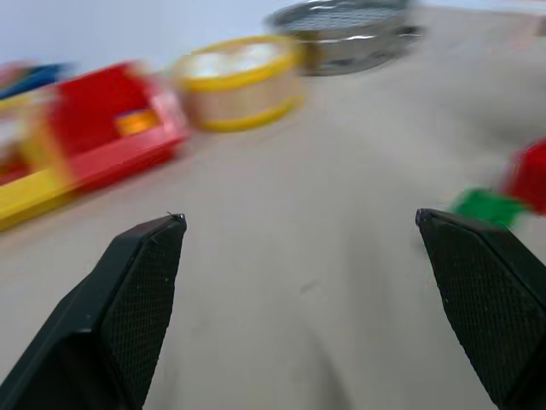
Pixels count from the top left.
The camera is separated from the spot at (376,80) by 44.0 centimeters.
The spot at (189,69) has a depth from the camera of 37.2 centimeters.
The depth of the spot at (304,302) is 19.0 centimeters.
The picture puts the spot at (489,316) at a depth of 6.9 centimeters.
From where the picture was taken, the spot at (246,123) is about 37.0 centimeters away.
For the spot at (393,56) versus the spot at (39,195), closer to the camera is the spot at (39,195).
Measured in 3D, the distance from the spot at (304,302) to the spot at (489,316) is 12.7 centimeters.
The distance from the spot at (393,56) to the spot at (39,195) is 44.6 centimeters.
